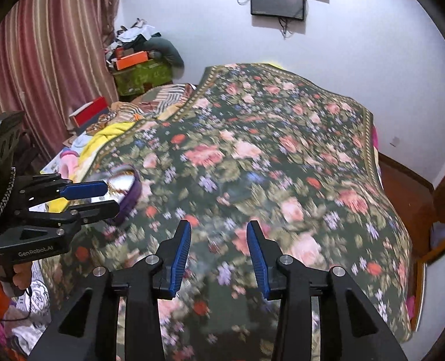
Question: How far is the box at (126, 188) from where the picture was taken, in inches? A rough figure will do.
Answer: 10

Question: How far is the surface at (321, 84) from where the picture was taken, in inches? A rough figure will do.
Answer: 44

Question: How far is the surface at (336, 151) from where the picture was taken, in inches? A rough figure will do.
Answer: 19

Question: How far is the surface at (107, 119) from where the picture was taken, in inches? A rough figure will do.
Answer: 31

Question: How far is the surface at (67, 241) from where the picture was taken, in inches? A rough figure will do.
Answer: 4

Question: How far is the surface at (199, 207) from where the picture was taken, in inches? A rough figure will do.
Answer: 10

